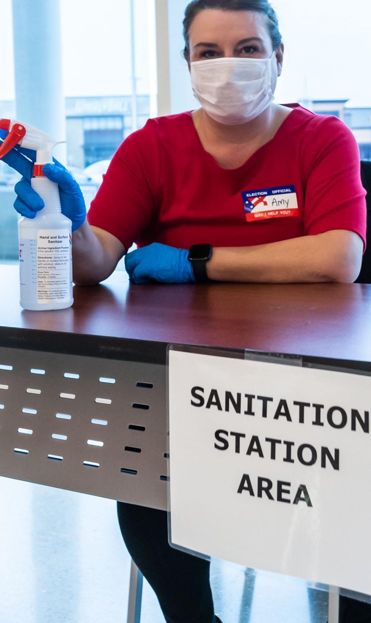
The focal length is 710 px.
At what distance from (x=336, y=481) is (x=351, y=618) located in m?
0.78

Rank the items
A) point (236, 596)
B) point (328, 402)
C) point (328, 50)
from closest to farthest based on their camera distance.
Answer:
1. point (328, 402)
2. point (236, 596)
3. point (328, 50)

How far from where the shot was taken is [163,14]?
100 inches

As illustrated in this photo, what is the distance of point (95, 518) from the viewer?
2.02 metres

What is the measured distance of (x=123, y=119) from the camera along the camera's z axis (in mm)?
2876

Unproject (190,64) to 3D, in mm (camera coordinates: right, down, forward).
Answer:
(9, -459, 1336)

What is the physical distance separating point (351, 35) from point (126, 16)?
94cm

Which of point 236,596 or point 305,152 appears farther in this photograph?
point 236,596

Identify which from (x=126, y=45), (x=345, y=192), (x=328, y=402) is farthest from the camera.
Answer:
(x=126, y=45)

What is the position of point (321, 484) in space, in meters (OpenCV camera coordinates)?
(0.11, 0.14, 0.57)

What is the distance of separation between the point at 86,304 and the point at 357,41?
166 centimetres

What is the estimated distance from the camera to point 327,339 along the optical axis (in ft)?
2.08

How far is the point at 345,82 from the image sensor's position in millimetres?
2248

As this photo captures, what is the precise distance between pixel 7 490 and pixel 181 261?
1383 mm

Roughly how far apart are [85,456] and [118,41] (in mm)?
2347

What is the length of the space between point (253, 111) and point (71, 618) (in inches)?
43.3

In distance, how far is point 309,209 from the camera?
4.24 ft

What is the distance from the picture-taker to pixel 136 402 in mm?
699

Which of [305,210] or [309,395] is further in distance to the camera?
[305,210]

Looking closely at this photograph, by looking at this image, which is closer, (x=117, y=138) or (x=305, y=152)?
(x=305, y=152)

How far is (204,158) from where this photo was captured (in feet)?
4.44

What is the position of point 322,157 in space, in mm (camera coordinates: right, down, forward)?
(251, -281, 1311)

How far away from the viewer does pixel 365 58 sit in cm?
218
